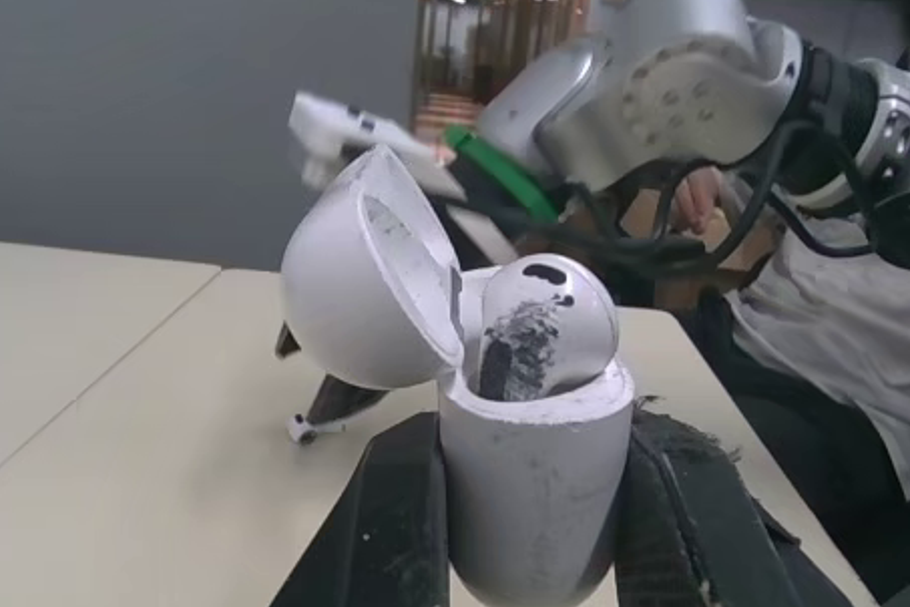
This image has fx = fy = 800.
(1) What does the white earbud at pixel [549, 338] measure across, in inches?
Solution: 0.5in.
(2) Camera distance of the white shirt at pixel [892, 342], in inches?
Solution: 40.7in.
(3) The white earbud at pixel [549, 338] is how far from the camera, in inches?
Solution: 3.1in.
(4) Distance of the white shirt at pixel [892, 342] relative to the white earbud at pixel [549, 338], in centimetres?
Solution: 110.8cm.
